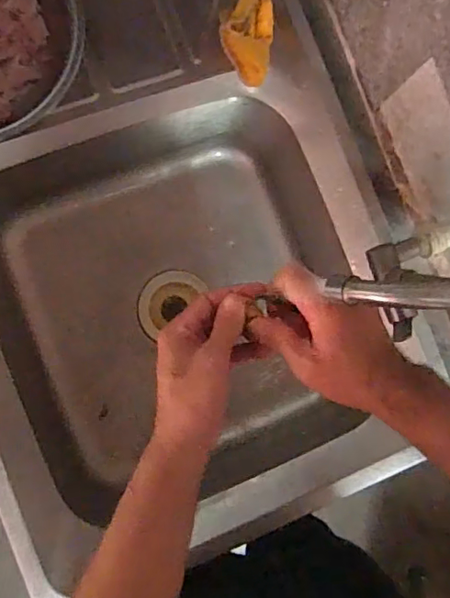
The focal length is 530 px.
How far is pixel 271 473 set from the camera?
2.043 feet

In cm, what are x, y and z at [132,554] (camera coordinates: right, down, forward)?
(-6.2, 17.1, 35.4)

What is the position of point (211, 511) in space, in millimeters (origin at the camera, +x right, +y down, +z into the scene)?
(-16, 235, 588)

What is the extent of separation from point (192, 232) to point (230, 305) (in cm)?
38.3

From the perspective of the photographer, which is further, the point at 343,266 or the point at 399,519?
the point at 399,519

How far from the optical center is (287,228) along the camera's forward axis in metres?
0.785

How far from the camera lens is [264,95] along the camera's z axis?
632mm

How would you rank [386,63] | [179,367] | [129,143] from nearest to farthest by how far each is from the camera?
[179,367], [386,63], [129,143]

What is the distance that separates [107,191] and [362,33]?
390 mm

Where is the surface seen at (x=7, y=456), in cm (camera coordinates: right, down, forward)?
(-22.7, 16.3, 54.3)

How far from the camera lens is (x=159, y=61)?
0.604 m

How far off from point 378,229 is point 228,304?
0.290 m

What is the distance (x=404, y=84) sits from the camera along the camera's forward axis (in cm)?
56.4

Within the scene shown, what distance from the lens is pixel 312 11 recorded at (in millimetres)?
679

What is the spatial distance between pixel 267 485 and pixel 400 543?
109.1cm

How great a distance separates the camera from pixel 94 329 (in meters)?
0.747

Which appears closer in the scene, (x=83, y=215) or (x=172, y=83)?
(x=172, y=83)

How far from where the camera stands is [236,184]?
0.776 m

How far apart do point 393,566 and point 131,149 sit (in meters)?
1.358

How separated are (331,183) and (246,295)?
272 mm

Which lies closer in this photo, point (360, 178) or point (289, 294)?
point (289, 294)

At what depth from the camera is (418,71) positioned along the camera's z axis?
536 mm

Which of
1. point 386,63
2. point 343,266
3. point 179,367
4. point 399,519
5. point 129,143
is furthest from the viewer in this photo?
point 399,519
